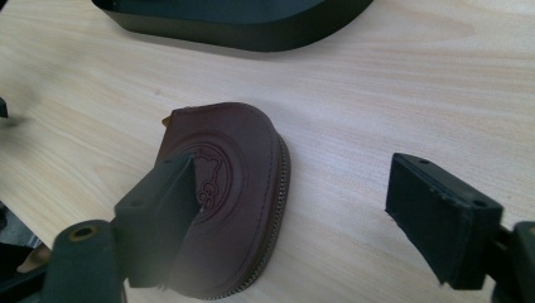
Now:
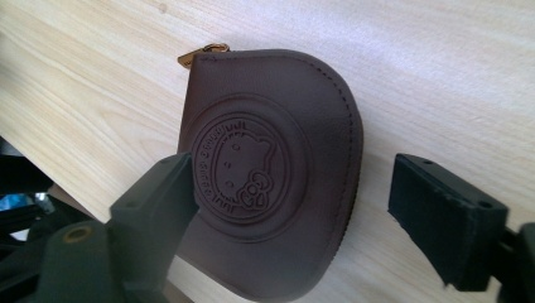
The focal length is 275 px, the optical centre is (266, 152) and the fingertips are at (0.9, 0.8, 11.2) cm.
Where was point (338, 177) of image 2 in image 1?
[264, 178]
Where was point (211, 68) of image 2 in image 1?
[182, 117]
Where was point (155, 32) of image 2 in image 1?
[149, 107]
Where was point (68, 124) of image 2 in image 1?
[64, 180]
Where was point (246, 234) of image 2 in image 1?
[197, 231]
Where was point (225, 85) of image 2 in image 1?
[190, 126]
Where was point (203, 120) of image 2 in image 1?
[173, 151]
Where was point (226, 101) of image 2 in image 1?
[190, 137]
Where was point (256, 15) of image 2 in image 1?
[220, 92]
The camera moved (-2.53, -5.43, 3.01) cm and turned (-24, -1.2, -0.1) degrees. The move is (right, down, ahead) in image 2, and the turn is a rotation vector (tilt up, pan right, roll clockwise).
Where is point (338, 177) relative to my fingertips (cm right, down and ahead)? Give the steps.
In image 1: (264, 178)
Lens distortion: small
With the camera's turn undone = (264, 178) rotated by (24, 1.2, 0.1) degrees = (270, 59)
Disparity in y = 59 - 177 = -118 px
Pixels from centre = 59 - 152 = -93 px
Depth = (focal length * move down - pixels from centre * move ahead) / disparity = (275 * (-5.43) - (-93) * 3.01) / (-118) = (-1493.25 - (-279.93)) / (-118) = -1213.32 / (-118) = 10.3 cm
Right of the camera = (x - centre x) * depth / focal length = (338 - 266) * 10.3 / 275 = 2.7 cm
Down from the camera = (y - centre y) * depth / focal length = (177 - 152) * 10.3 / 275 = 0.9 cm
From the fingertips = (right, down, depth) - fingertips = (2.7, 0.9, 10.3) - (0.9, 0.8, 11.2) = (1.8, 0.1, -0.9) cm
If I closed now, would that point be between the fingertips? yes
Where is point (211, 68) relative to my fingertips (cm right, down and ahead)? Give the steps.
In image 1: (182, 117)
Lens distortion: small
With the camera's turn undone = (182, 117) rotated by (24, 1.2, 0.1) degrees = (176, -14)
Disparity in y = -14 - 68 = -82 px
Pixels from centre = -14 - 152 = -166 px
Depth = (focal length * move down - pixels from centre * move ahead) / disparity = (275 * (-5.43) - (-166) * 3.01) / (-82) = (-1493.25 - (-499.66)) / (-82) = -993.59 / (-82) = 12.1 cm
Right of the camera = (x - centre x) * depth / focal length = (211 - 266) * 12.1 / 275 = -2.4 cm
Down from the camera = (y - centre y) * depth / focal length = (68 - 152) * 12.1 / 275 = -3.7 cm
From the fingertips = (right, down, depth) - fingertips = (-2.4, -3.7, 12.1) - (0.9, 0.8, 11.2) = (-3.3, -4.5, 0.9) cm
If I closed now, would that point be between the fingertips? no
